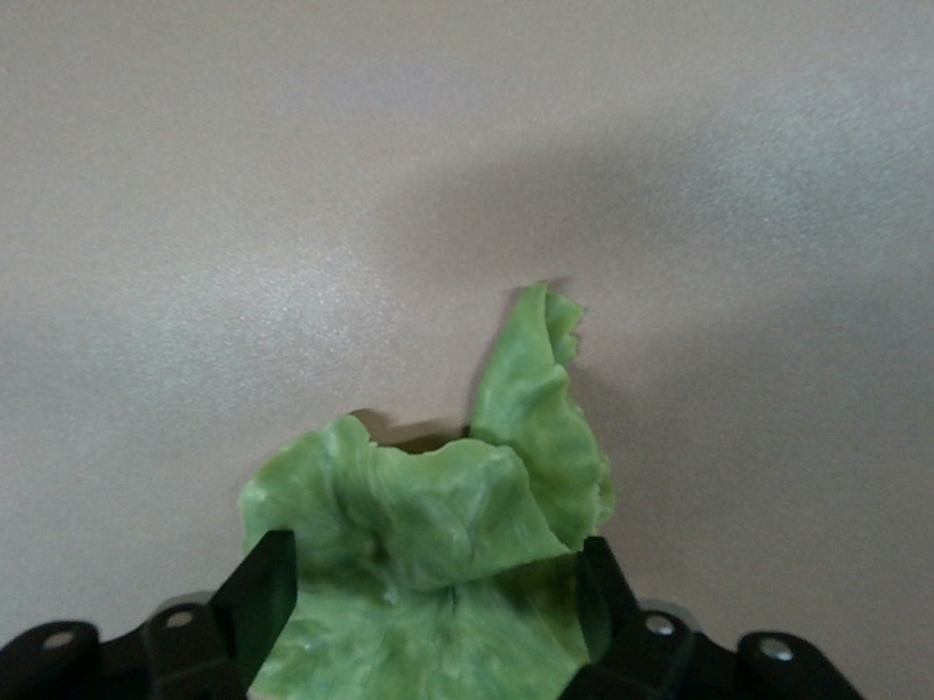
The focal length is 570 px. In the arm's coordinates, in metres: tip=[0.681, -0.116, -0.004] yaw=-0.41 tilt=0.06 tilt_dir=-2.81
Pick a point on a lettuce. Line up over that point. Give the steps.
Lettuce: at (425, 541)
Spot straight below the gripper: (436, 569)
Offset right in the picture: about 0.000 m
Offset up in the picture: about 0.020 m
Picture right, in the arm's axes = (cos(yaw), sin(yaw)) = (cos(-0.41), sin(-0.41)) = (0.917, -0.399)
Picture up, in the arm's axes = (-sin(yaw), cos(yaw)) = (0.399, 0.917)
Move = offset right * picture right + offset up * picture up = 0.000 * (0.917, -0.399) + 0.020 * (0.399, 0.917) = (0.008, 0.018) m
Goal = tip + move = (0.681, -0.116) + (0.008, 0.018) = (0.689, -0.098) m
Length of the move = sqrt(0.008^2 + 0.018^2) = 0.01970 m
Lined up before the move (within 0.02 m)? 0.01970 < 0.02, so yes
